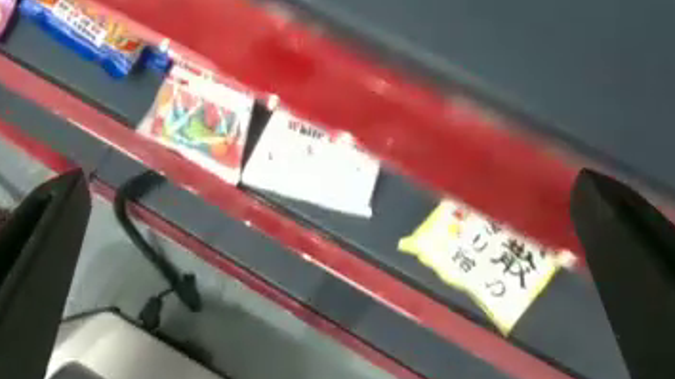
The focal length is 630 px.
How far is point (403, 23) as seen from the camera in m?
0.23

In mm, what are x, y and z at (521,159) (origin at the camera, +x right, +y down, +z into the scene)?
(64, -10, 226)

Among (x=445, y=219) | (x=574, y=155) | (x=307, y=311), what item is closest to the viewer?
(x=574, y=155)

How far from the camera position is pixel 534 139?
0.734 ft

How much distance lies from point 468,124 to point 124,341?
34.50 inches

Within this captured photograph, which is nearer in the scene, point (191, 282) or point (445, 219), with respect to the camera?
point (445, 219)

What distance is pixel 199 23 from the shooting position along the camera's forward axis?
0.26 meters

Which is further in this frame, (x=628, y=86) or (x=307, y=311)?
(x=307, y=311)

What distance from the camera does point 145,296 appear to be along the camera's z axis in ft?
3.70

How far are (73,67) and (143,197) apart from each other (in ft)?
1.35

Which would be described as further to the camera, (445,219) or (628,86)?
(445,219)

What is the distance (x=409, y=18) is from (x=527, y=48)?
4.3 centimetres

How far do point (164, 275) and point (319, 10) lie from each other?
960 mm

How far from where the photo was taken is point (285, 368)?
1.09 metres

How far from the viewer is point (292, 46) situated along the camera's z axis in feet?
0.79

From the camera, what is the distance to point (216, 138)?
0.66 metres

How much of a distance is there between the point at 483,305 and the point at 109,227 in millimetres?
786

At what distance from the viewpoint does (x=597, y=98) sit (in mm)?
225

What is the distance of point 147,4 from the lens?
0.27 meters

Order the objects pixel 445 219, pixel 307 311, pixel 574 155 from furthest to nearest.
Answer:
pixel 307 311, pixel 445 219, pixel 574 155

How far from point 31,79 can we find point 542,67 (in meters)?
0.65

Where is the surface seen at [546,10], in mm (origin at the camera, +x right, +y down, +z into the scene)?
(75, -64, 237)

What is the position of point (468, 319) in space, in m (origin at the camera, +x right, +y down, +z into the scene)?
(0.127, 0.129, 0.624)
